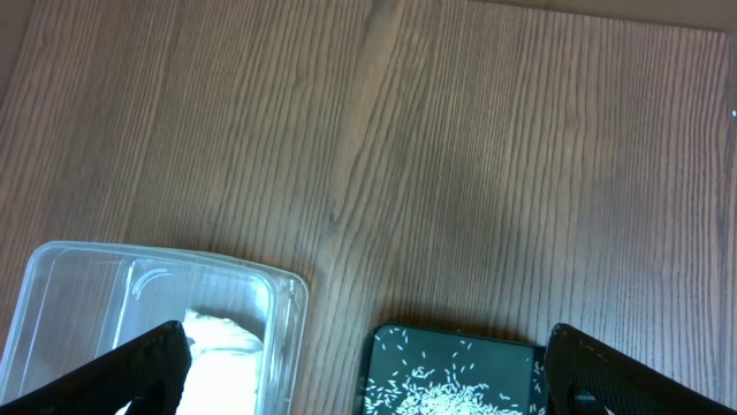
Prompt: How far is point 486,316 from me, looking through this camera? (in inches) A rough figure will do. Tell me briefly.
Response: Maybe 14 inches.

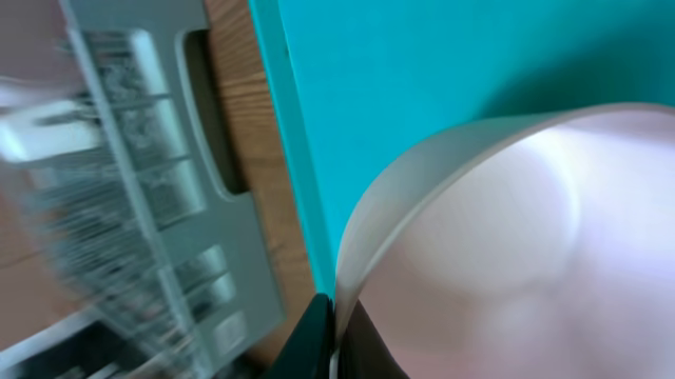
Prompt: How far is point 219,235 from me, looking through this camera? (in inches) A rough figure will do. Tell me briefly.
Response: Maybe 13 inches.

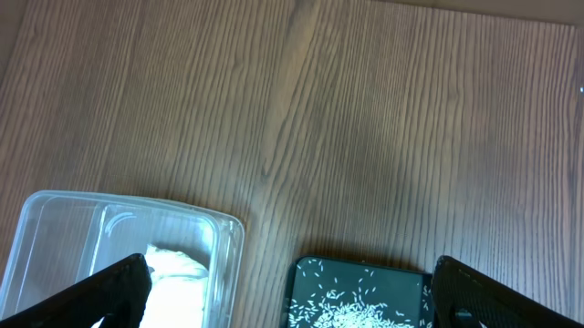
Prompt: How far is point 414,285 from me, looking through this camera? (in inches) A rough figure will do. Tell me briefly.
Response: Maybe 14 inches.

